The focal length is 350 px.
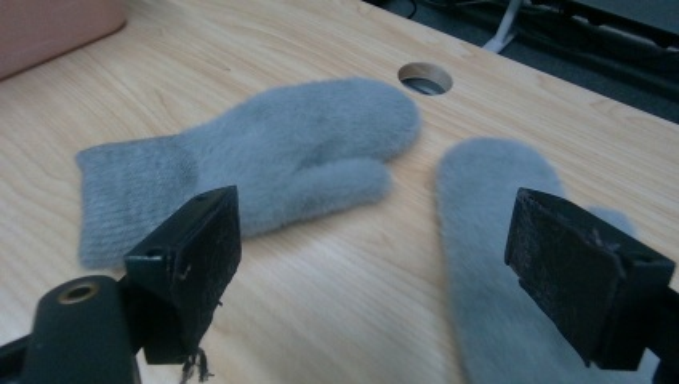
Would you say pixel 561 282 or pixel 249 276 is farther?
pixel 249 276

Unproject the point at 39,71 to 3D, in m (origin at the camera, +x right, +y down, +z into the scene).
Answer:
(-0.252, -0.101, 0.291)

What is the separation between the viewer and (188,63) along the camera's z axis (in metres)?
0.311

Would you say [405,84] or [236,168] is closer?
[236,168]

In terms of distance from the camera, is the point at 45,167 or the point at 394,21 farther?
the point at 394,21

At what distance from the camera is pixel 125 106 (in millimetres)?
272

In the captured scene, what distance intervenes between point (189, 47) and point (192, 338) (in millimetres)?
324

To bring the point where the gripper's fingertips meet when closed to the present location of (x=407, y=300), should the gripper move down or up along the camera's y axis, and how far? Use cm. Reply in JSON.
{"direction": "down", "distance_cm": 5.3}

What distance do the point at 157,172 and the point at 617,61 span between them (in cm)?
186.8

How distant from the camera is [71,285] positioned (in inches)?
2.43

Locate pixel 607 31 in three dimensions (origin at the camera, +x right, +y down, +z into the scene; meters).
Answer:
(1.155, -0.691, 1.485)

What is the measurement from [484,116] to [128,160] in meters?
0.265

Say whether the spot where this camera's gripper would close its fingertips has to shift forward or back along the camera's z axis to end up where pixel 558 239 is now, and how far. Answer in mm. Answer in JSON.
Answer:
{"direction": "back", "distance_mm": 37}

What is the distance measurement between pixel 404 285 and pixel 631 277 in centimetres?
14.2

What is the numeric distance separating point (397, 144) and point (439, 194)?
49 millimetres

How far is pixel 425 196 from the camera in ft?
0.772

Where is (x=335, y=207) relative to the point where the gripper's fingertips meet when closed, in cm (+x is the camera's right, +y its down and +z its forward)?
(-1.1, 0.3, 10.0)

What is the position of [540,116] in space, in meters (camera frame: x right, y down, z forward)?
(0.172, -0.064, 0.295)

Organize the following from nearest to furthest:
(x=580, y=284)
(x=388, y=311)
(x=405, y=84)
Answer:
(x=580, y=284), (x=388, y=311), (x=405, y=84)

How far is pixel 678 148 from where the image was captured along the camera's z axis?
0.281m

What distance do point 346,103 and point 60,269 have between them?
0.198 meters

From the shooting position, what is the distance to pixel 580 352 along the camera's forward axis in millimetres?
70

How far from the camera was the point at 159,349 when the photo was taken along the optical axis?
0.068m

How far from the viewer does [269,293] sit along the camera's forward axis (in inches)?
7.45

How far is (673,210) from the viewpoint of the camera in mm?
240

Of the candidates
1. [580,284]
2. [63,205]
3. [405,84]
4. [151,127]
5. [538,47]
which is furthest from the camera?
[538,47]

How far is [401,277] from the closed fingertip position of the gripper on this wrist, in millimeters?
100
